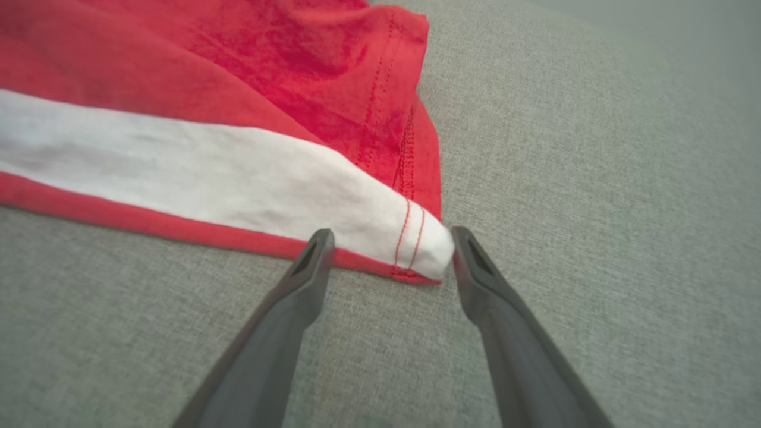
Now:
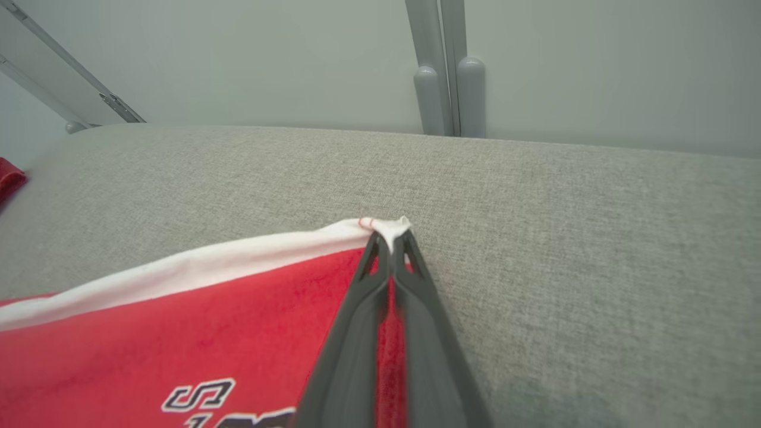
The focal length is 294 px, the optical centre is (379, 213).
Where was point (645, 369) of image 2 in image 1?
[545, 15]
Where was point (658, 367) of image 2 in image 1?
[549, 16]
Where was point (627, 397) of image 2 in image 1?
[539, 17]
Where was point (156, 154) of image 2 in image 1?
out of view
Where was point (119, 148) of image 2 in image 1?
out of view
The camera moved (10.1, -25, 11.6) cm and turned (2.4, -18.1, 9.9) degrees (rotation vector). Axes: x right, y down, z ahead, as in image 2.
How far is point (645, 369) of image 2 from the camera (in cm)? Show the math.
Same point in image 1: (545, 15)
Lens distortion: too large to triangulate
Depth by eye ~ 9.4 cm
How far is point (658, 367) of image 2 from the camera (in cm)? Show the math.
Same point in image 1: (549, 16)
Lens distortion: too large to triangulate
Depth by eye ~ 9.3 cm
